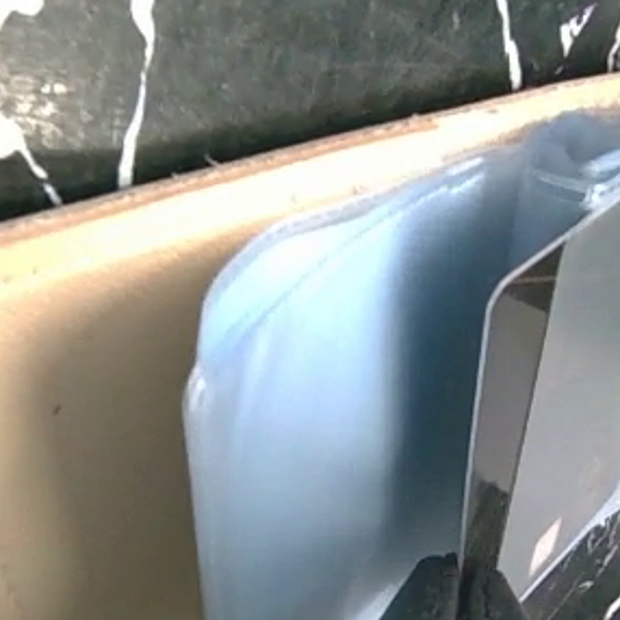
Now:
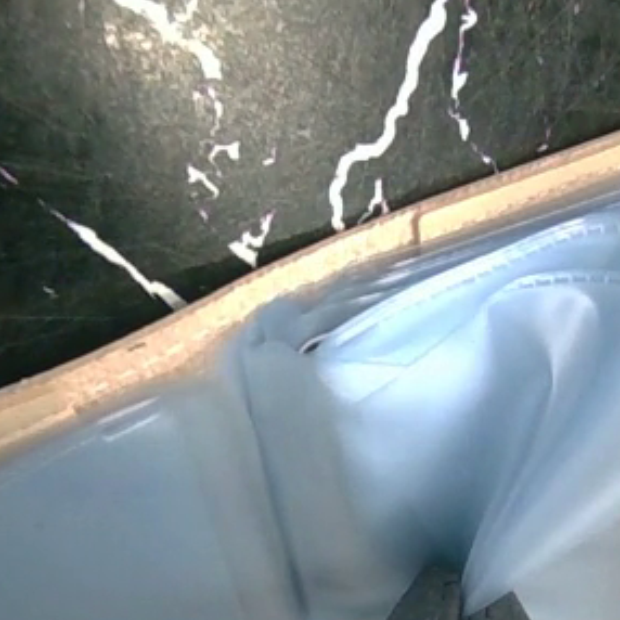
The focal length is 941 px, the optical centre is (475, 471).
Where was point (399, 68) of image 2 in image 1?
out of view
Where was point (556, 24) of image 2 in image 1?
out of view
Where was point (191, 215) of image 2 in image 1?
out of view
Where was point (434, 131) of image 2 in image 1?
out of view
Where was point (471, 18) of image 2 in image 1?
out of view
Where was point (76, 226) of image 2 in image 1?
out of view
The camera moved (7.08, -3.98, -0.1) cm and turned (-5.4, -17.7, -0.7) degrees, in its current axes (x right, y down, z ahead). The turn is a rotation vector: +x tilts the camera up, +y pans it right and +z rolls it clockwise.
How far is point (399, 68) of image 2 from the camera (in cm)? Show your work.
Same point in image 1: out of view, so can't triangulate
Depth by eye ≈ 9.8 cm
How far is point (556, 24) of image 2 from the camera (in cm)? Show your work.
Same point in image 1: out of view, so can't triangulate
Depth by eye ≈ 10.5 cm
